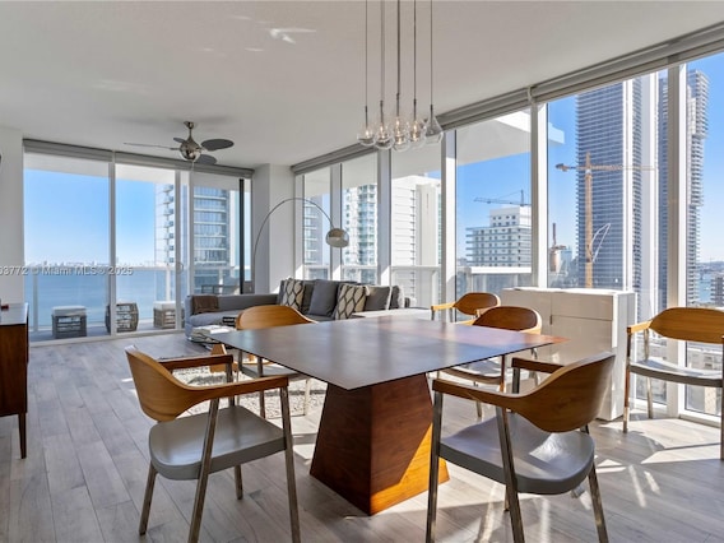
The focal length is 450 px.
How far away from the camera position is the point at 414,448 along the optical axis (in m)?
2.03

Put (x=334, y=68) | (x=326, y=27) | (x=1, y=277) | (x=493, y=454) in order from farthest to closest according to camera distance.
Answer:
1. (x=1, y=277)
2. (x=334, y=68)
3. (x=326, y=27)
4. (x=493, y=454)

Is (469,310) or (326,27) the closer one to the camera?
(326,27)

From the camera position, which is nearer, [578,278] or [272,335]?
[272,335]

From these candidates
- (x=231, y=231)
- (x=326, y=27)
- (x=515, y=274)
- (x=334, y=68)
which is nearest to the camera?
(x=326, y=27)

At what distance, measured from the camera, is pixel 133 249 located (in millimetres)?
6482

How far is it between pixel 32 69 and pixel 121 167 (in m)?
3.17

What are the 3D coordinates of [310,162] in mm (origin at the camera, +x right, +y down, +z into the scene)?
(-773, -1643, 6738)

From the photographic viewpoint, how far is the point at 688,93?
3.00 m

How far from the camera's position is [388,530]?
1.77m

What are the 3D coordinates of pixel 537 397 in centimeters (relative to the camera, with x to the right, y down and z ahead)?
(50, 36, 125)

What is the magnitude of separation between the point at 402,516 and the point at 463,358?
77cm

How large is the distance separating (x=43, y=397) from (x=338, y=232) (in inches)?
122

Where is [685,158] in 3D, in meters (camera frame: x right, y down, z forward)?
(2.24, -0.78, 3.00)

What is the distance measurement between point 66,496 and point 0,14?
2.78 metres

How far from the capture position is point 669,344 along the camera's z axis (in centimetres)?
305

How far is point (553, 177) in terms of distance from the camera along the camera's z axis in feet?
12.5

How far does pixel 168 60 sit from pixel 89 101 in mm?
1410

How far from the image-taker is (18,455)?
254cm

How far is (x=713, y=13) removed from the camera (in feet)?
8.48

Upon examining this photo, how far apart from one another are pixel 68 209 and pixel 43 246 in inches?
22.4

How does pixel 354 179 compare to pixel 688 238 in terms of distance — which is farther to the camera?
pixel 354 179

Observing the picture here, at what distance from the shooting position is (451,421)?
116 inches
